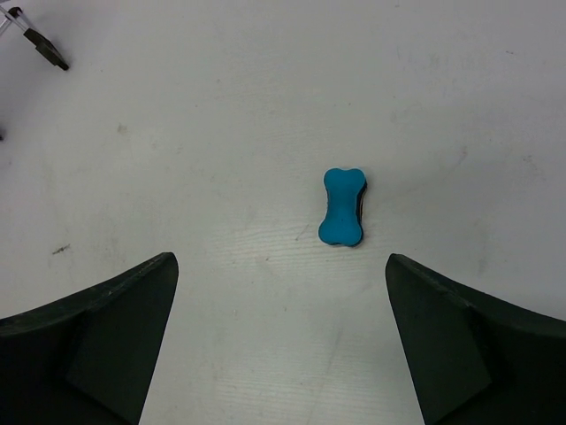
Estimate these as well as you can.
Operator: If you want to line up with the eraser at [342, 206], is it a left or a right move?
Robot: I'd say right.
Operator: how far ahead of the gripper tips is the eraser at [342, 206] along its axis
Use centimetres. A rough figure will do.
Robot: That'd be 12 centimetres.
